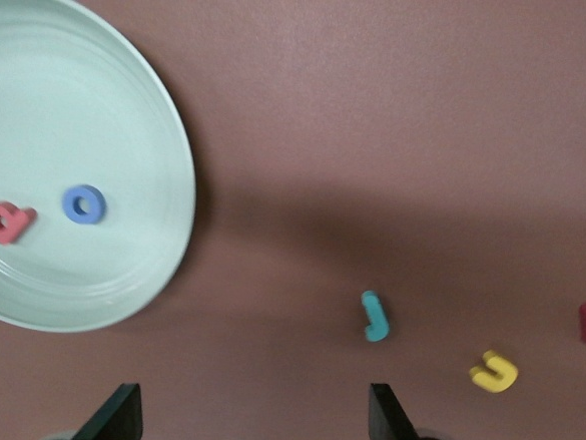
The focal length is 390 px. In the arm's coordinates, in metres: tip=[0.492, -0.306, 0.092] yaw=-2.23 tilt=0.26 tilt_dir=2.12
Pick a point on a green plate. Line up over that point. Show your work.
Green plate: pixel (64, 109)
Spot straight below the gripper: (278, 290)
Error right in the image ≈ -0.126 m
Error up in the image ≈ 0.116 m
Image right, in the arm's axes = (cos(yaw), sin(yaw)) = (cos(-2.23), sin(-2.23)) = (-0.612, -0.790)
Image up, in the arm's axes = (-sin(yaw), cos(yaw)) = (0.790, -0.612)
Move = error right · image right + error up · image up = -0.126 · (-0.612, -0.790) + 0.116 · (0.790, -0.612) = (0.169, 0.029) m
Goal = tip + move = (0.492, -0.306) + (0.169, 0.029) = (0.661, -0.277) m
Length of the move = √(0.169² + 0.029²) = 0.171 m
Lined up already (within 0.02 m)? 0.171 ≥ 0.02, so no
